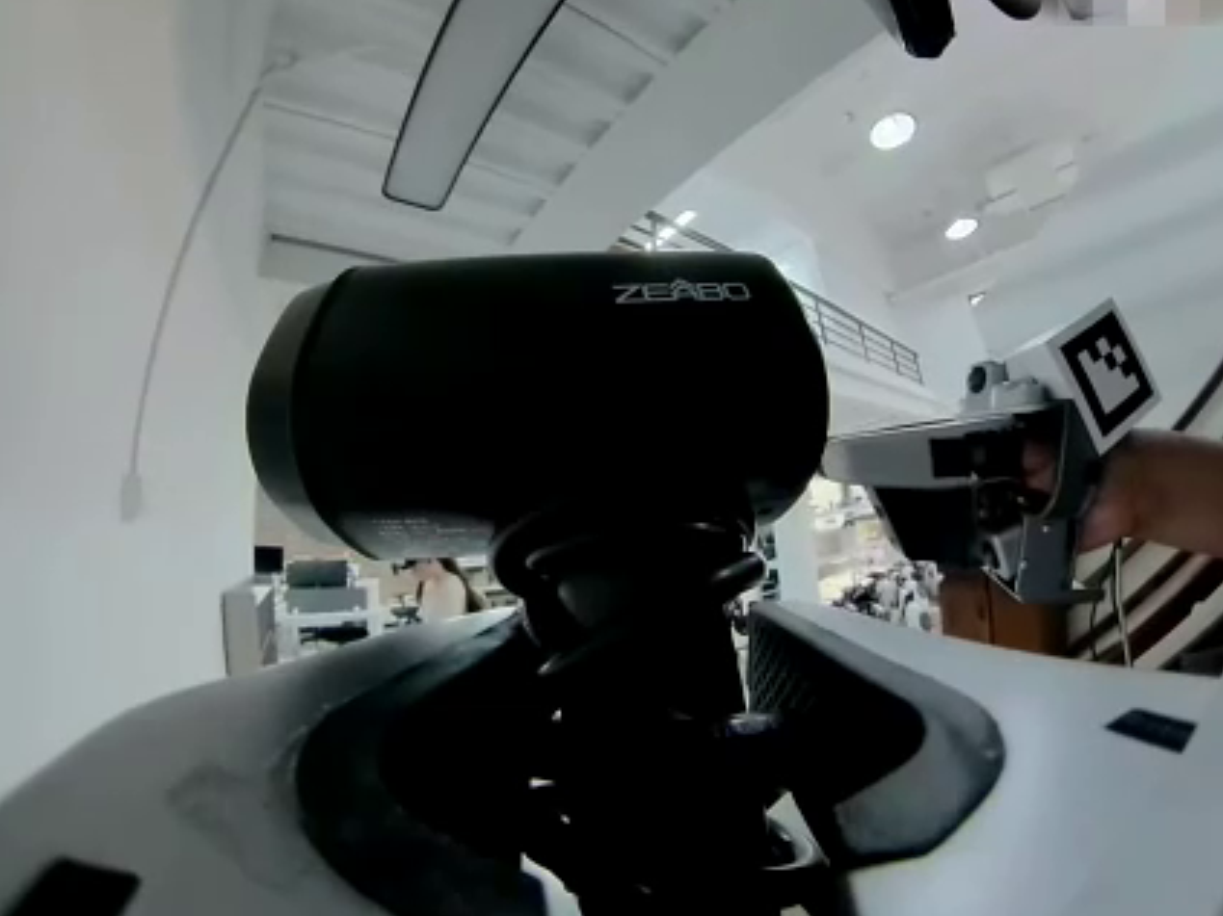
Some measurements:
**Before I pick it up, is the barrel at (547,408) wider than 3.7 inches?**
no

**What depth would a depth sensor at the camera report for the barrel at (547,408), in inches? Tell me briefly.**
The barrel at (547,408) lies at roughly 3.9 inches from the camera.

